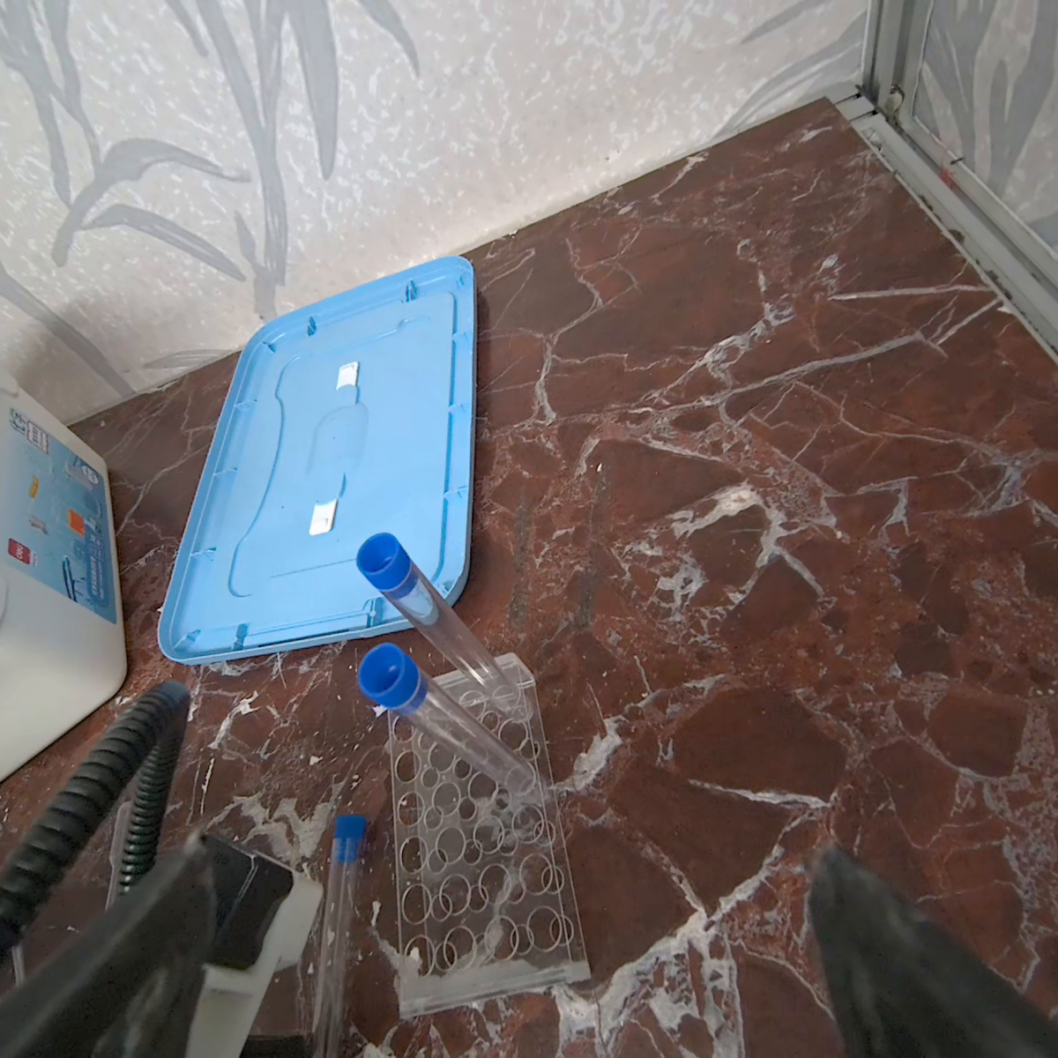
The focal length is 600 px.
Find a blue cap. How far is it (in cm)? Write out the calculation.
Pixel: (393, 681)
Opposite edges: (366, 654), (418, 707)
Size in pixels = √((418 - 366)² + (707 - 654)²) = 74 px
Real size ≈ 2.2 cm
Distance from the camera = focal length · real size / size in pixels = 600 · 2.2 / 74 = 17.8 cm
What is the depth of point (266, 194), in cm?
54.8
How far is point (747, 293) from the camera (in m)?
0.41
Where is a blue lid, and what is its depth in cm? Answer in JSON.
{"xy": [340, 453], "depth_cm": 47.8}
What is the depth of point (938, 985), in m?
0.07
